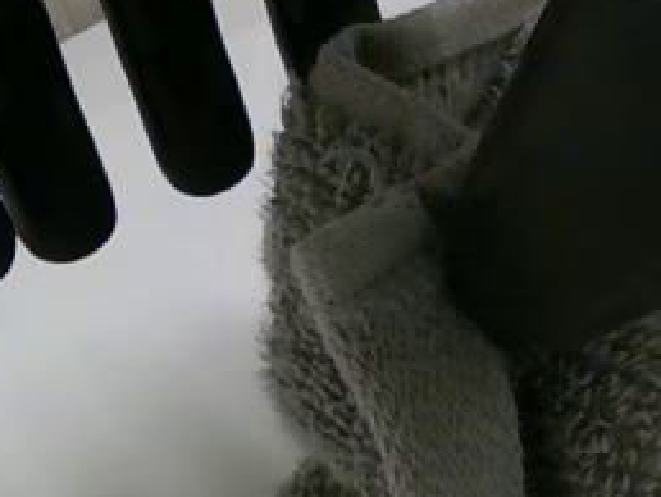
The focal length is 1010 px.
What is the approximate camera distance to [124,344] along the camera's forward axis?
1.075ft

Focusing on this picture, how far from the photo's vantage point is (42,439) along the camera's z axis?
0.30m

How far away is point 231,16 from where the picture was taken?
0.56 m

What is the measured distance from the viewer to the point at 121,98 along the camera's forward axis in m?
0.51

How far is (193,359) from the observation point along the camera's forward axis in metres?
0.31

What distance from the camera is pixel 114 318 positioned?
1.121ft

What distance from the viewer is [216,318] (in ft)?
1.06
